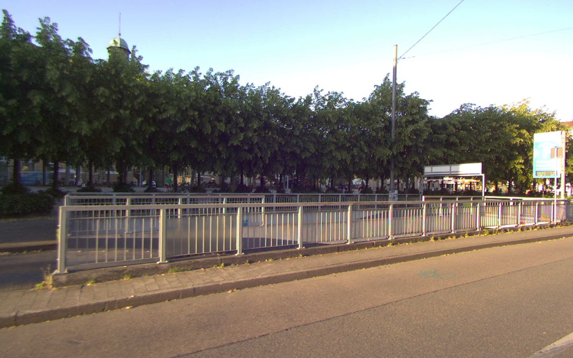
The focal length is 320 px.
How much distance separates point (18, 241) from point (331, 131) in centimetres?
1679

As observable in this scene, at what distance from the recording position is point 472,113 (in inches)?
926

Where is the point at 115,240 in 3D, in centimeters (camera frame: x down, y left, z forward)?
(153, 443, 816)

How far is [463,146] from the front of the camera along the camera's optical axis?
21.7 meters

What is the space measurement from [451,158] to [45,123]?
24.1 meters

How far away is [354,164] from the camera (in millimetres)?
20950

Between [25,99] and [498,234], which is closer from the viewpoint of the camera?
[498,234]

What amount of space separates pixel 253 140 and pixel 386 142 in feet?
30.9

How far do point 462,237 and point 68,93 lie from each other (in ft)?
47.7

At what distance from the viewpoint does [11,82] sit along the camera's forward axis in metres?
11.8

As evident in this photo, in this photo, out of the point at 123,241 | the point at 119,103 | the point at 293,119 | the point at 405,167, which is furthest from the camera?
the point at 405,167

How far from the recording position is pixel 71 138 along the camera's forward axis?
1268 centimetres

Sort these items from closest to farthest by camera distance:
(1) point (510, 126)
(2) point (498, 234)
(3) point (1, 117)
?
(2) point (498, 234) < (3) point (1, 117) < (1) point (510, 126)

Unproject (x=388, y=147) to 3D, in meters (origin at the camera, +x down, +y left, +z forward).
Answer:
(-2.09, -6.98, 21.62)

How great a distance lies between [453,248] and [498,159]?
67.8ft

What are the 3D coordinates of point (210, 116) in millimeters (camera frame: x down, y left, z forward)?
(-3196, 4021, 16827)

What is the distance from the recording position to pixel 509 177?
25.1 m

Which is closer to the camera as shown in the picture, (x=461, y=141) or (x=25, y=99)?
(x=25, y=99)

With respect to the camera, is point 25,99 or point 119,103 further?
point 119,103

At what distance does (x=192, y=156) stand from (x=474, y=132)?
20313mm

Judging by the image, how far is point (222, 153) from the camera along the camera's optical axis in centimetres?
1670

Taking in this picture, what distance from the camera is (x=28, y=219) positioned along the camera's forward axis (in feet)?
36.8

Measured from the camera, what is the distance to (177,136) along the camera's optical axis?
16271 mm
